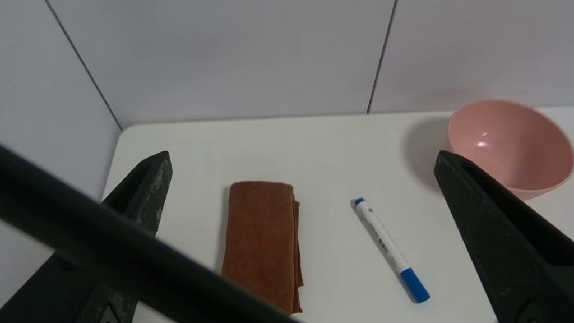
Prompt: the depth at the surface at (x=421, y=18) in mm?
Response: about 457 mm

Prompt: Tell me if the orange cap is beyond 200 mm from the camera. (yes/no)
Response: The camera can't see the orange cap from here.

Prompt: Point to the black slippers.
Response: This photo doesn't show any black slippers.

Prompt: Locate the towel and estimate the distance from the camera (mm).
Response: (x=260, y=241), 420 mm

